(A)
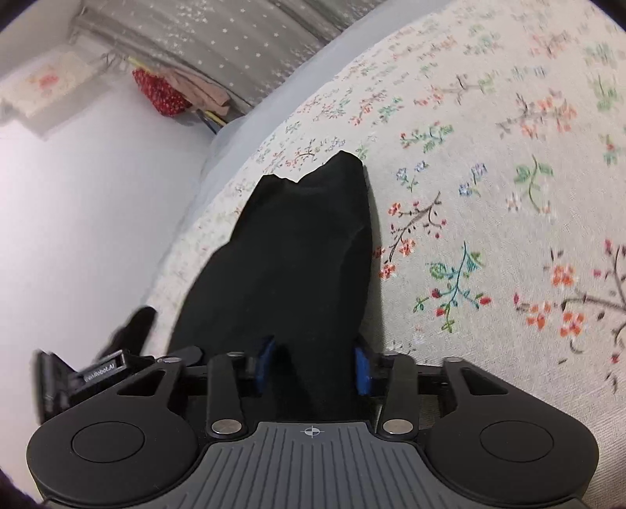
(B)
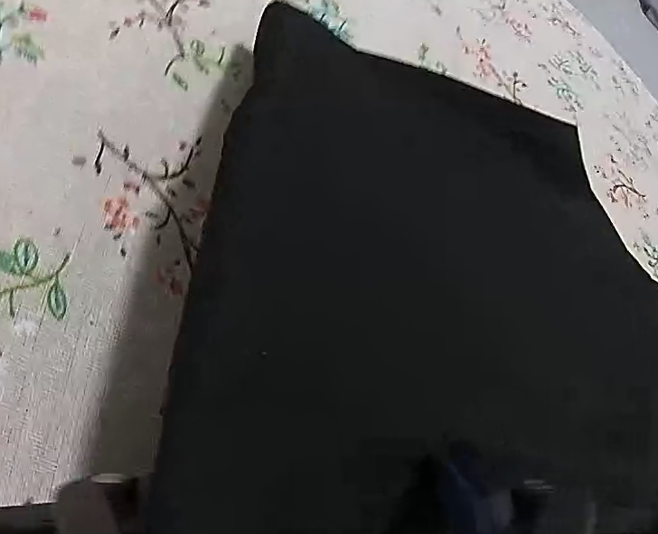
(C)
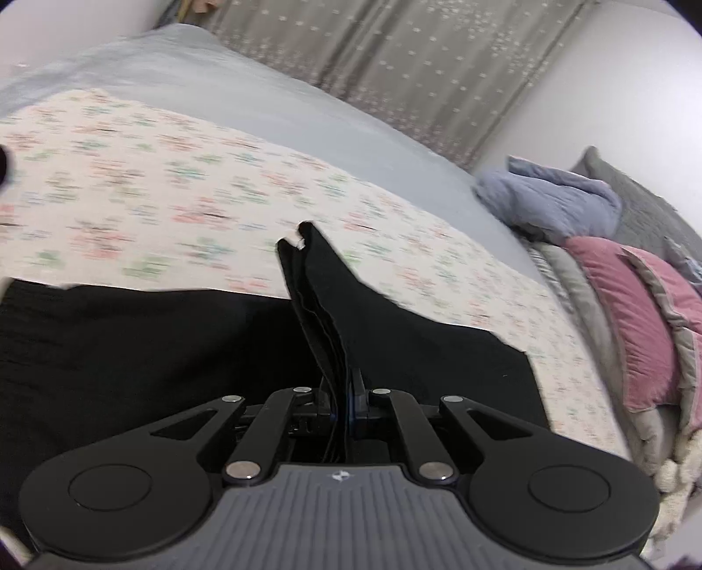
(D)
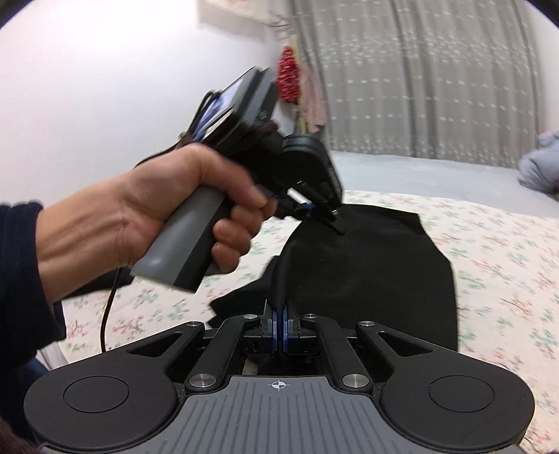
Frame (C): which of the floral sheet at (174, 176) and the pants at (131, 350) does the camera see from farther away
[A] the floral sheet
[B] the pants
A
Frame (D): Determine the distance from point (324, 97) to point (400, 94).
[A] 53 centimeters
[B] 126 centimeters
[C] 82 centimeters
C
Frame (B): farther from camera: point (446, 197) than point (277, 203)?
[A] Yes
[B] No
A
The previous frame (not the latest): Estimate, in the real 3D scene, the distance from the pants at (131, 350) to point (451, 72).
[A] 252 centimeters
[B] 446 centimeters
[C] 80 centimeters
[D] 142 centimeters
A
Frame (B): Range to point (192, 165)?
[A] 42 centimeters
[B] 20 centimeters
B
